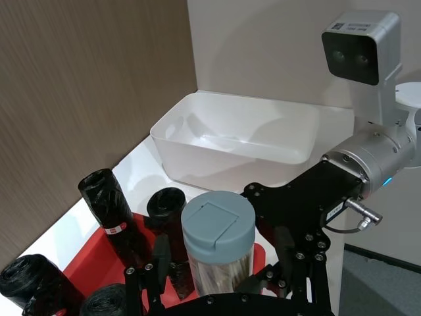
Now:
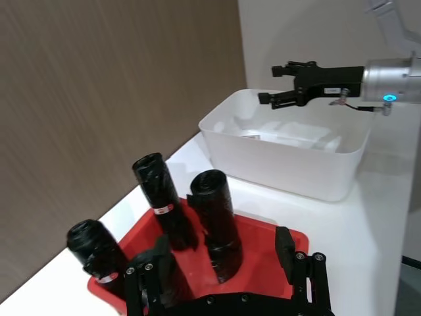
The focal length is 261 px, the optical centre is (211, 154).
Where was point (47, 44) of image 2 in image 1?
out of view
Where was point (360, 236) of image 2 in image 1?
hidden
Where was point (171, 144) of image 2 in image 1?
[119, 149]
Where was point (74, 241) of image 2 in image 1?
[9, 285]
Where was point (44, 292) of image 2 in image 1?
out of view
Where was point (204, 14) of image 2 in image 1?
[152, 11]
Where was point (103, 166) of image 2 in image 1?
[41, 179]
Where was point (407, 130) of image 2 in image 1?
[344, 133]
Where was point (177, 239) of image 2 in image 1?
[131, 258]
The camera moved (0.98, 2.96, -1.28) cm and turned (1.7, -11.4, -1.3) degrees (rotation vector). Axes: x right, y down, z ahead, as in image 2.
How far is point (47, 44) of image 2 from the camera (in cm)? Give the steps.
Match in image 1: out of view, so can't triangulate
Depth by eye ≈ 39.0 cm
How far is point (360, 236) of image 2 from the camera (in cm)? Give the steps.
Match in image 1: hidden, so can't triangulate
Depth by eye ≈ 38.3 cm
